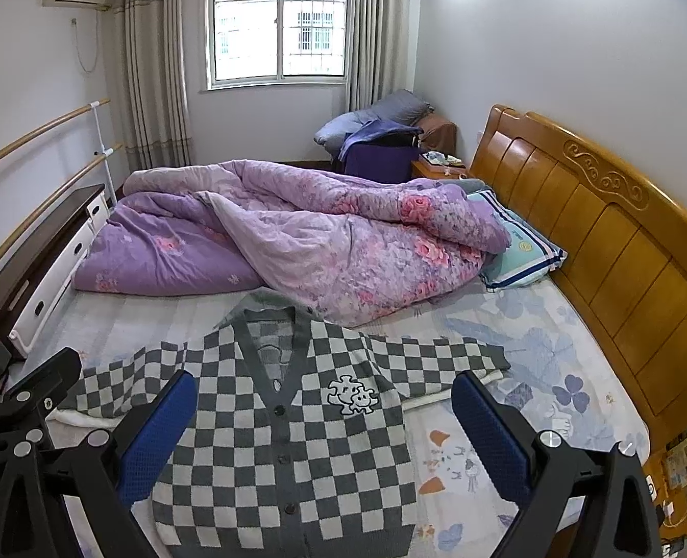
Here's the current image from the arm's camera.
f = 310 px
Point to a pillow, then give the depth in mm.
(521, 253), 878 millimetres

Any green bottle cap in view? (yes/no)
No.

